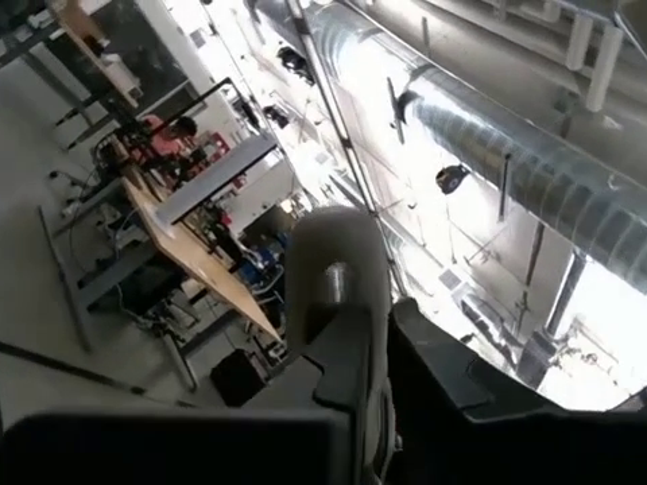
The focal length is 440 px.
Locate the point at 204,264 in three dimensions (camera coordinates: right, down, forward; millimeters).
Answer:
(-871, 164, 3232)

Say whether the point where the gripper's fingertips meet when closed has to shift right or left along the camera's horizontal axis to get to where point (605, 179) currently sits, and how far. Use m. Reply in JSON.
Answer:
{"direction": "right", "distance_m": 1.479}

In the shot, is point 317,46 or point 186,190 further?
point 317,46

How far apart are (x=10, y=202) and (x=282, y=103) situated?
2.78 metres

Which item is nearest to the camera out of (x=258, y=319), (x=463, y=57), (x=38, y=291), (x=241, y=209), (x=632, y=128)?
(x=632, y=128)

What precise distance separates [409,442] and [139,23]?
5.04 metres

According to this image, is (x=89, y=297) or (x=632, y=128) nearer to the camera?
(x=632, y=128)

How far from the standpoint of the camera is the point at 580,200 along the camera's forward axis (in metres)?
2.32

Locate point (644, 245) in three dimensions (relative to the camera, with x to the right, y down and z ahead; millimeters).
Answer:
(1600, 17, 2089)

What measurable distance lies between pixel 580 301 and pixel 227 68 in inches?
157.53

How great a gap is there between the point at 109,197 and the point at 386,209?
292.8 centimetres

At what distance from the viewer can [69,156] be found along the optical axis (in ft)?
15.32

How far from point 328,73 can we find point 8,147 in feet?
9.19

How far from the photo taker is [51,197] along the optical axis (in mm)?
3742

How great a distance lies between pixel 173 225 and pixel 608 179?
264.0cm

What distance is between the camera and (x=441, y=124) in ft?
10.12

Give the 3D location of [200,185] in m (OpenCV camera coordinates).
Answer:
(-0.825, -0.383, 2.966)

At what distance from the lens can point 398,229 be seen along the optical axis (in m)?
5.17

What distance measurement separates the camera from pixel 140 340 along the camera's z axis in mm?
3354

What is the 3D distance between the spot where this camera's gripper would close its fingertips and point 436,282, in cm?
505.7

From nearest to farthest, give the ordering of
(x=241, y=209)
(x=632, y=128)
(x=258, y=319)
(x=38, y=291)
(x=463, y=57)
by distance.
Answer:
(x=632, y=128)
(x=38, y=291)
(x=463, y=57)
(x=258, y=319)
(x=241, y=209)

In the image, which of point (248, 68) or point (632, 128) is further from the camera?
point (248, 68)

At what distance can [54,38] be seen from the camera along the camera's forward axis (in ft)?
13.90

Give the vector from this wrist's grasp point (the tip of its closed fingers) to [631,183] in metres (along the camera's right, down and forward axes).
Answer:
(1.570, -0.321, 2.056)

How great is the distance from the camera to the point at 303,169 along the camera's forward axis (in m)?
5.03

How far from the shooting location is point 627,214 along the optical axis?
83.65 inches

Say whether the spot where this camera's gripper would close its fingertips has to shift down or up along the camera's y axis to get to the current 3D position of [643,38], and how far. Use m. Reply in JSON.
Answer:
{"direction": "up", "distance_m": 0.674}
